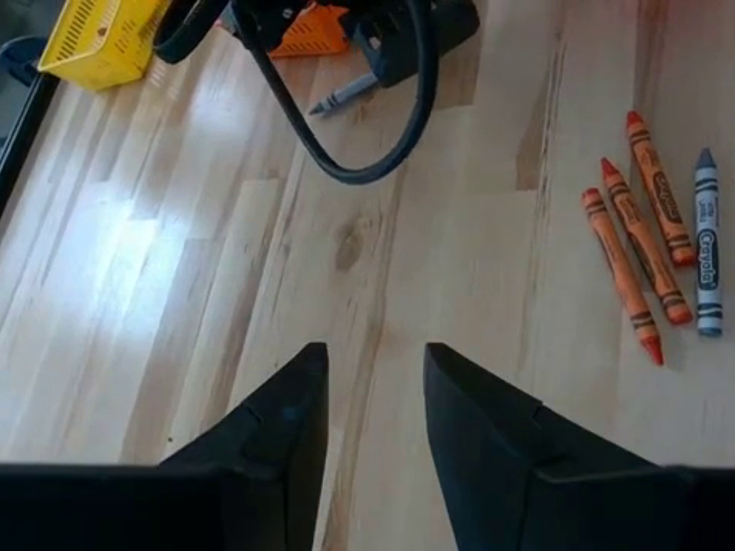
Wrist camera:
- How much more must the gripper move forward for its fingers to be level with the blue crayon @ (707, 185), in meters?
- 0.13 m
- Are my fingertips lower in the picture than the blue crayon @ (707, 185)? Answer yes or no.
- yes
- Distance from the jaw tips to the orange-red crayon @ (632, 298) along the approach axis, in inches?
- 5 in
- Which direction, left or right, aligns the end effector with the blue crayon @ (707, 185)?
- right
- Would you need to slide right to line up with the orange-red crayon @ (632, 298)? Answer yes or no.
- yes
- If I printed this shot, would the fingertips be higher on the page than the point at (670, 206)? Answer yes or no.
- no
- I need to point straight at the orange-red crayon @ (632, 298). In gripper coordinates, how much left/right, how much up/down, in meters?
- 0.12 m to the right, then 0.03 m down
